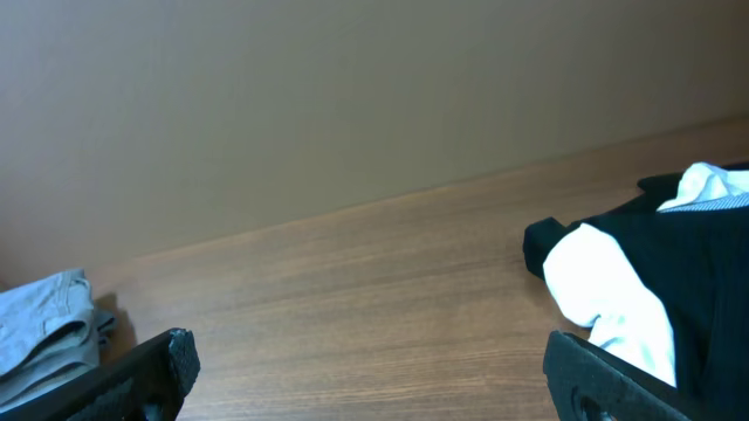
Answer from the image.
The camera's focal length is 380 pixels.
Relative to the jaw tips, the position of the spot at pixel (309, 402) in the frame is lower.
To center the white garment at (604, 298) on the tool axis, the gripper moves 17.1 cm to the right and 10.3 cm down.
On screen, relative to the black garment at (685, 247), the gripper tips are lower.
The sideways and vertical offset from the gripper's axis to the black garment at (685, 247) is 25.9 cm to the right and 8.7 cm down.
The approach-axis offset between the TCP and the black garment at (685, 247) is 20.0 cm.
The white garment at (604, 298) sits 25.2 cm from the gripper's fingertips.
